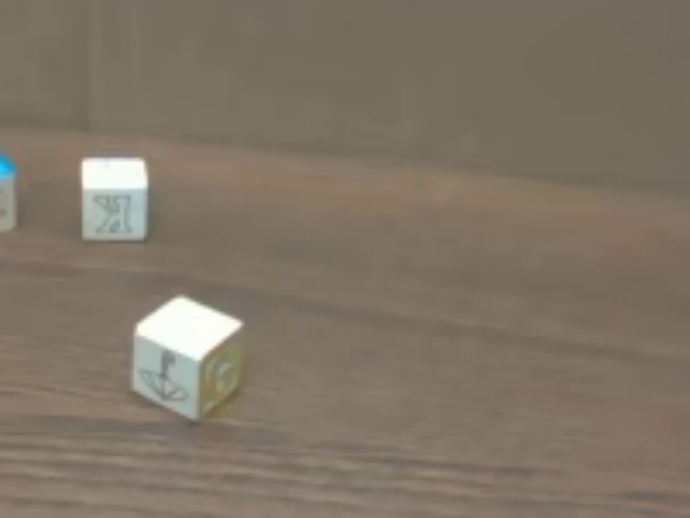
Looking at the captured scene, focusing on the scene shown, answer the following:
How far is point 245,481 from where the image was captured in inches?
15.23

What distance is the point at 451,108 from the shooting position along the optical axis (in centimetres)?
62.3

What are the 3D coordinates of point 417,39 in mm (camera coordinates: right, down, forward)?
(37, -118, 606)

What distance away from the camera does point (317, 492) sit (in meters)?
0.387

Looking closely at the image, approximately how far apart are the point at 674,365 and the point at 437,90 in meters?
0.207

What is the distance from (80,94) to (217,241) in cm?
15.9

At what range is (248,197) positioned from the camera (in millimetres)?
577

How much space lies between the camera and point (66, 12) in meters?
0.605

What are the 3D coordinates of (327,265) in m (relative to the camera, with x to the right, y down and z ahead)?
(-0.010, 0.003, 0.524)

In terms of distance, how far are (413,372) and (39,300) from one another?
16.0 centimetres

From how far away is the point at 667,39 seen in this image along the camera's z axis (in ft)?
1.972

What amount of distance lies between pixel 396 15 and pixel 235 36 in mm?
88

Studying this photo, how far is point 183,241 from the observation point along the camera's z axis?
529 mm

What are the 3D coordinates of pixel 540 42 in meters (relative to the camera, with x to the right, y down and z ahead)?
(0.100, -0.115, 0.605)

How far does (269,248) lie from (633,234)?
0.186 m

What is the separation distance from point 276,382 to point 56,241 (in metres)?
0.143

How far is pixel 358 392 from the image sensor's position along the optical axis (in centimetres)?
44.0

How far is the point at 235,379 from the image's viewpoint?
426 millimetres
